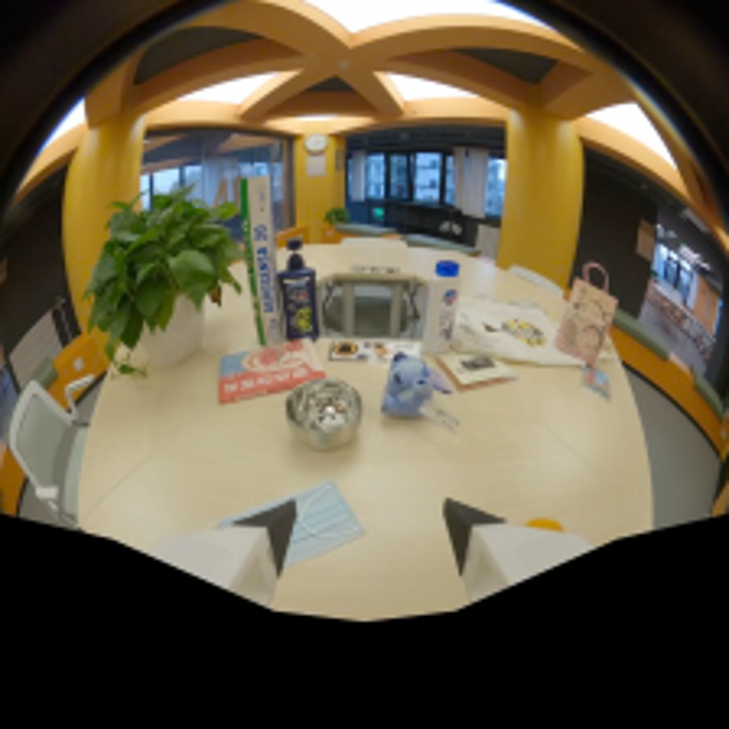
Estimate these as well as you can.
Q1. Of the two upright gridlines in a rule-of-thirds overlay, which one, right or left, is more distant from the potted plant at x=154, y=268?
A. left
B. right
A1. B

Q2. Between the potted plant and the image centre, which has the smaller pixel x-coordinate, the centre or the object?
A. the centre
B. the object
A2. B

